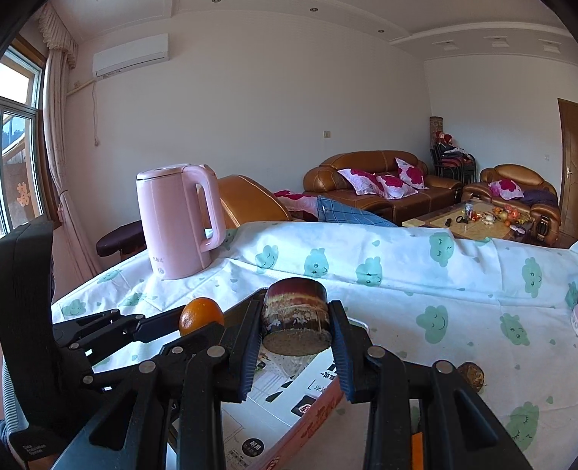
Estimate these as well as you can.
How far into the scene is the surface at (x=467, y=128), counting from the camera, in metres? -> 2.802 m.
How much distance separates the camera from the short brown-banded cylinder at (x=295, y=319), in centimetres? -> 9.5 cm.
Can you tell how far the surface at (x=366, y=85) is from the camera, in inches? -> 104.3 in.
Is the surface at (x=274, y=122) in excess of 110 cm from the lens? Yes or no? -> Yes.
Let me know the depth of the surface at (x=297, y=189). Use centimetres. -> 260.1 cm.
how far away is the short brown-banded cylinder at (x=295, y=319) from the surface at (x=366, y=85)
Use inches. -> 137.8 in.
